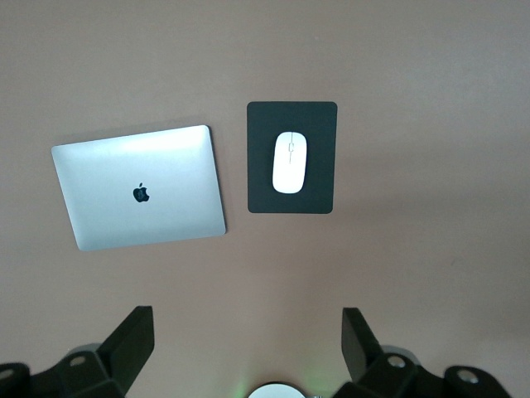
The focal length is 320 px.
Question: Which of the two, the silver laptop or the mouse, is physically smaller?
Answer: The mouse.

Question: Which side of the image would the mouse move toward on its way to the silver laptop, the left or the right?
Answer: Left.

